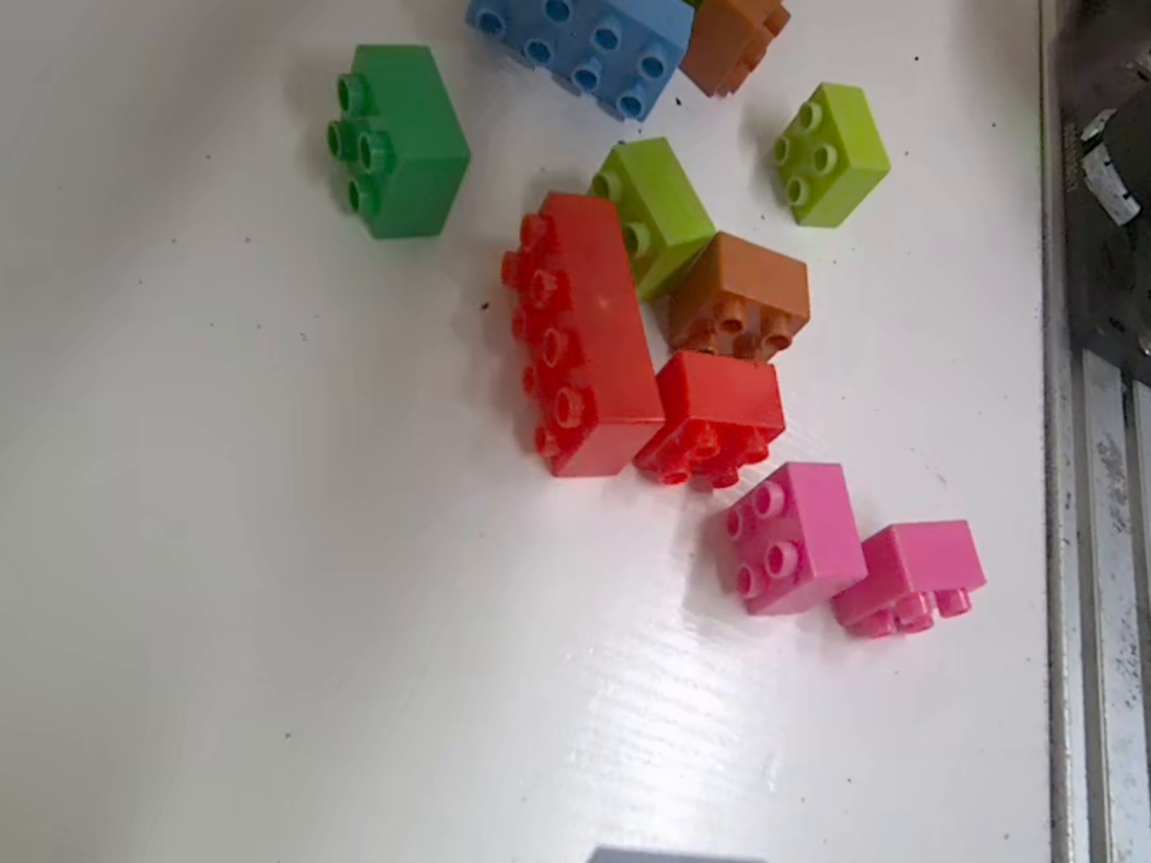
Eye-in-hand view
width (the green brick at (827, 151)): 37 millimetres
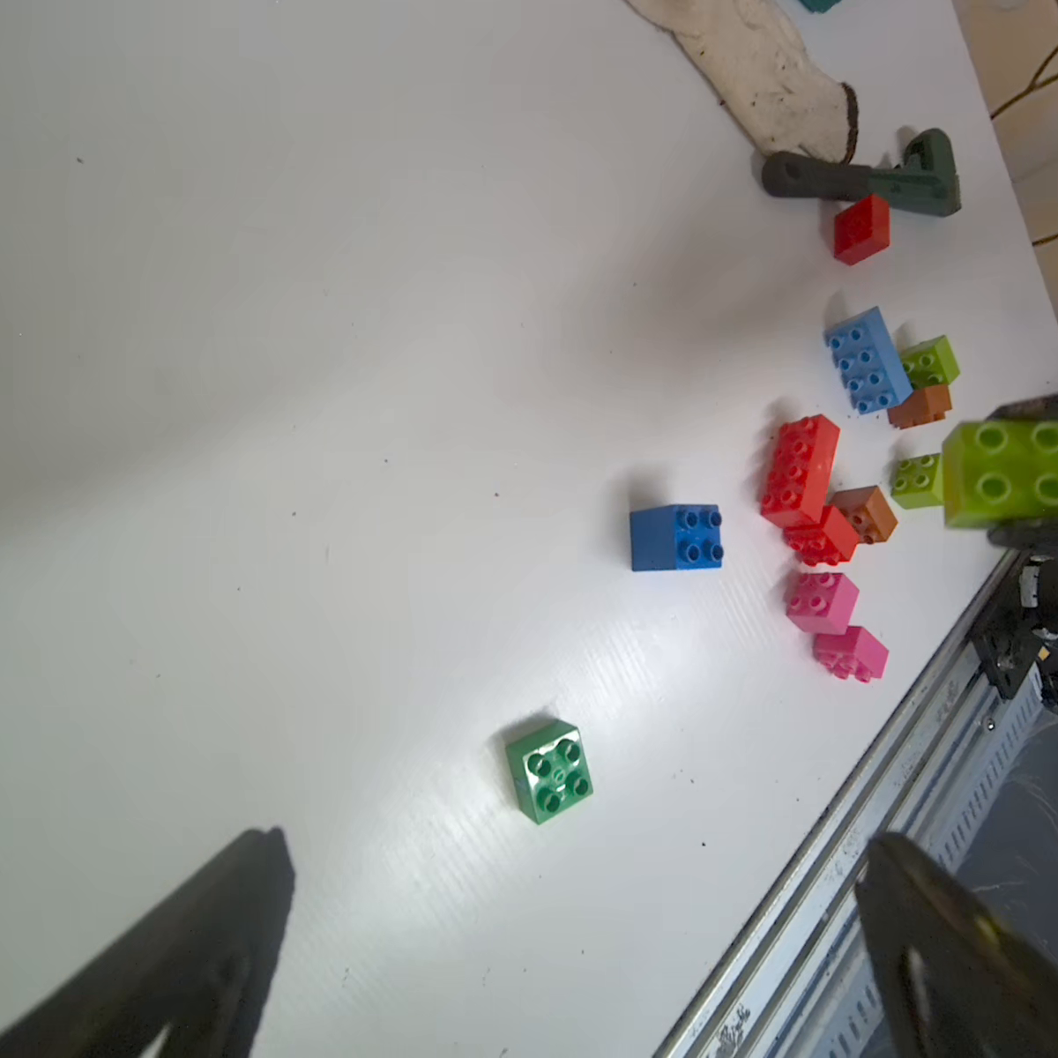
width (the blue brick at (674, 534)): 30 millimetres
